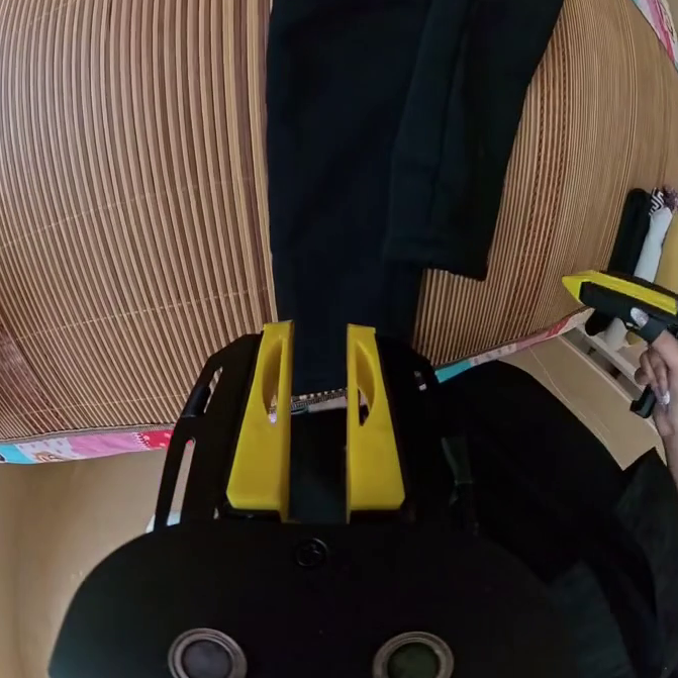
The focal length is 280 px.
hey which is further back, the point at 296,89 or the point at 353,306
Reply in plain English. That would be the point at 353,306.
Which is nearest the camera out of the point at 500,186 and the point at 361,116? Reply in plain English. The point at 361,116 is closer.
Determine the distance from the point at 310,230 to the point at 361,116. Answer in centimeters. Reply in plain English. Looks like 11.7 cm.
